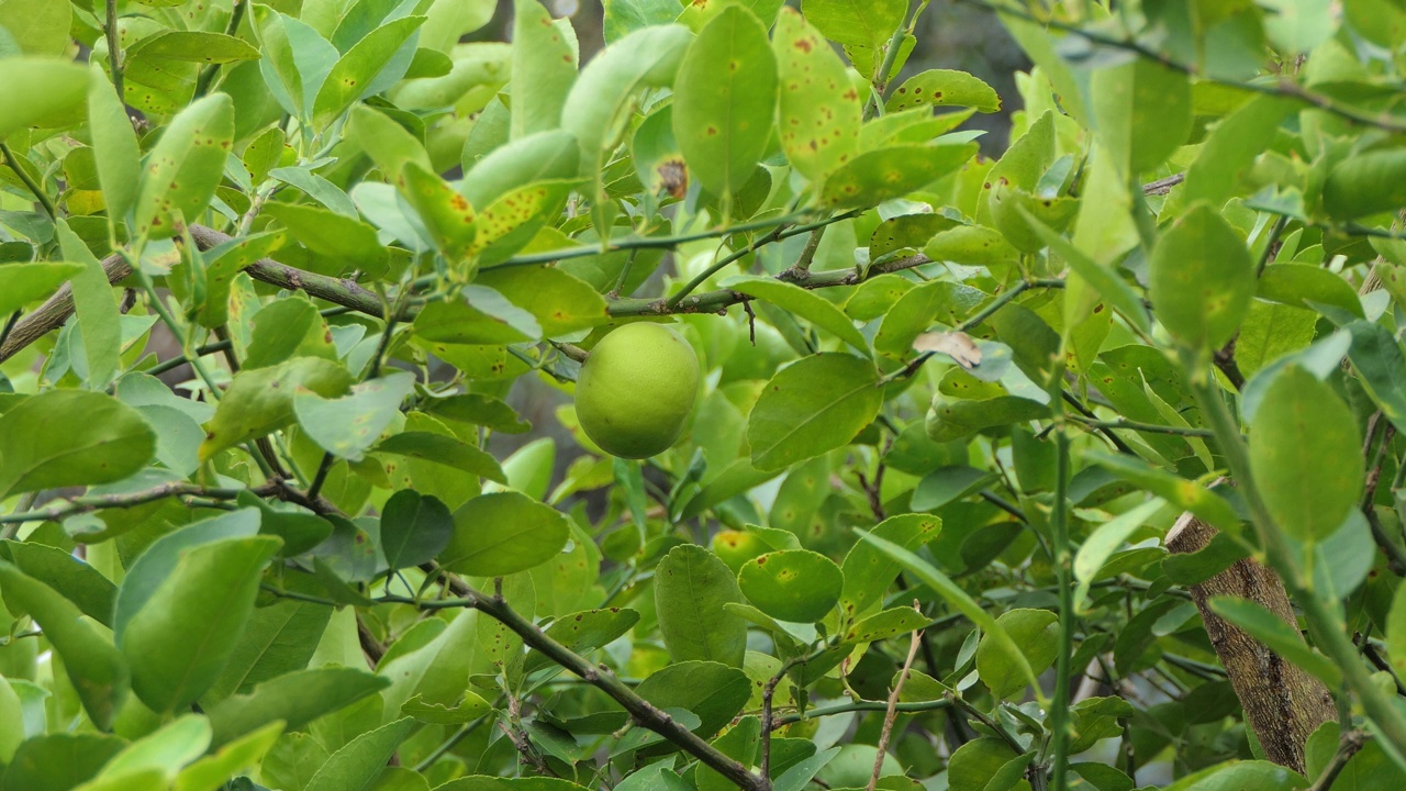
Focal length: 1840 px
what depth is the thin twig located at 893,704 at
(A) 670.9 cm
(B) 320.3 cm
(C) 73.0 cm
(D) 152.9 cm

C

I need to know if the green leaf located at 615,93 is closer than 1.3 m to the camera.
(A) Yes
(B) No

A

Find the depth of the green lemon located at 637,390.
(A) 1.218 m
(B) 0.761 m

B

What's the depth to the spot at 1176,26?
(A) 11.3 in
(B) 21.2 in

B

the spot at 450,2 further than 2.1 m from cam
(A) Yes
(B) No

B

